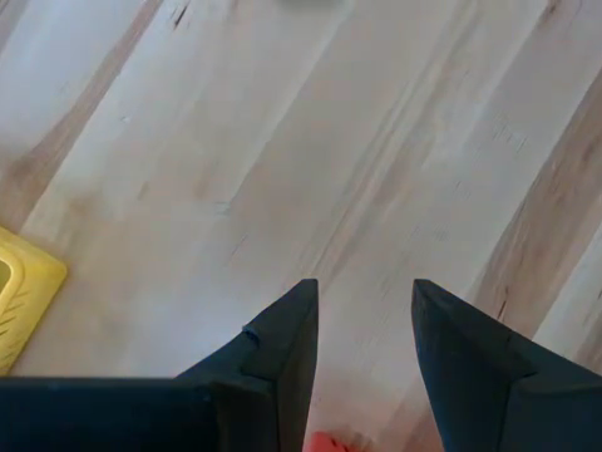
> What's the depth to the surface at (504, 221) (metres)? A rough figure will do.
0.21 metres
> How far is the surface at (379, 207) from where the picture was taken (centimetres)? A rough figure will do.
22 centimetres
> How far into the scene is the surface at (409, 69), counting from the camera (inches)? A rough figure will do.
9 inches
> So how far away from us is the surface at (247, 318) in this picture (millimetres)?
221 millimetres
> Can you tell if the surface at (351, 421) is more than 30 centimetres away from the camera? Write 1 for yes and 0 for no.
0
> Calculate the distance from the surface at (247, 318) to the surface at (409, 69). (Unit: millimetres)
162 millimetres
